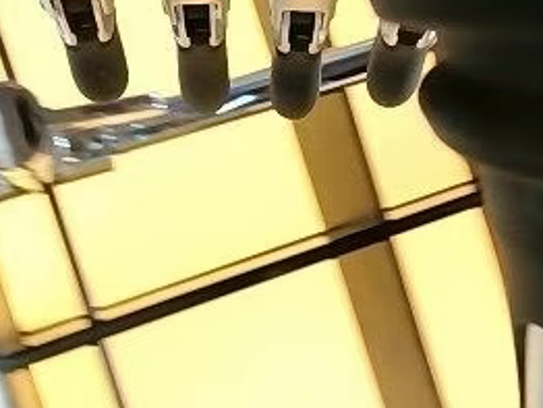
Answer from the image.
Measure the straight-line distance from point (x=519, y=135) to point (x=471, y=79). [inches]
0.4 in.

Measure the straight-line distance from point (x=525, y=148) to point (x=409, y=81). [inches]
5.4 in.

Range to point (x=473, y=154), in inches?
2.7 in.

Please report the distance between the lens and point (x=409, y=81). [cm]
19.3 cm.

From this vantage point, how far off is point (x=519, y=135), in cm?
6.0 cm.

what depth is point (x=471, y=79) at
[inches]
2.6 in.

